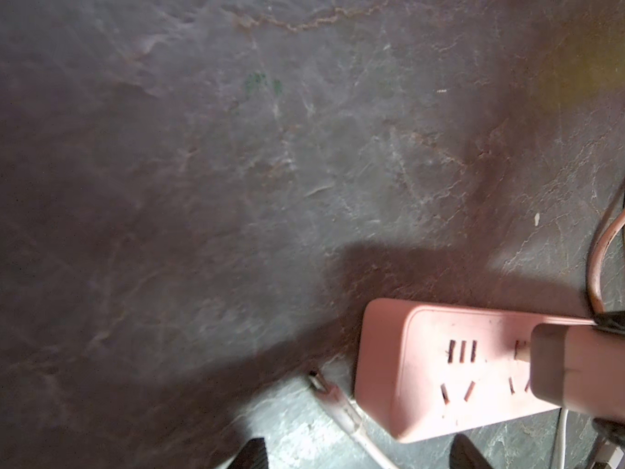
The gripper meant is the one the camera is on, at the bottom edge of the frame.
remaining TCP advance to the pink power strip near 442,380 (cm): 2.0
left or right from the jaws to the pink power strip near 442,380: right
